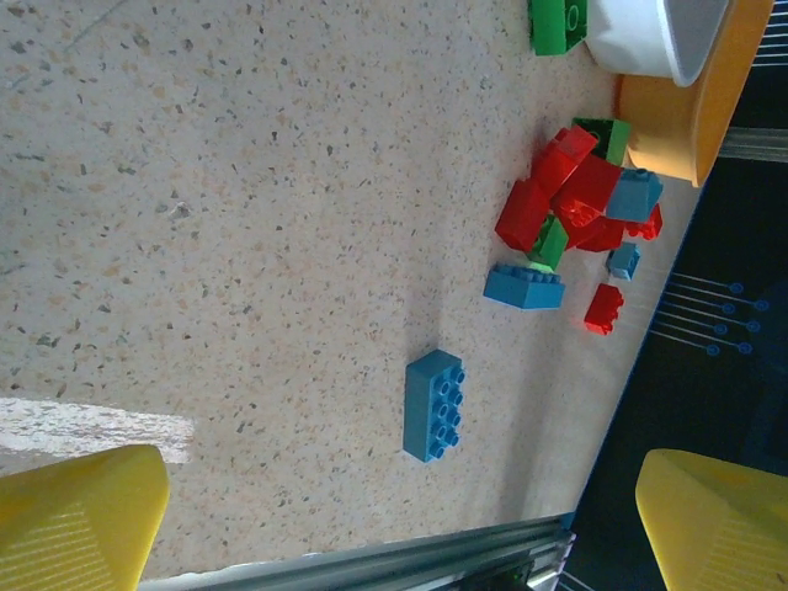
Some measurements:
1. Should a person facing the camera turn left to look at the blue brick at (638, 190)?
yes
2. If a finger tracing straight across the picture must touch the blue brick at (638, 190) before the blue lego at (436, 376), does it start from the left or right?
right
3. After turning the picture upside down, would the blue brick at (638, 190) end up nearer the bottom edge than the green brick at (559, 21)?
no
4. If a strip of tape covers one side edge of the picture far enough to hide the green brick at (559, 21) but not the blue lego at (436, 376), which edge is it on: right or left?
right
5. If someone viewed this photo upside down, would the blue brick at (638, 190) look lower than the blue lego at (436, 376) to them?
yes
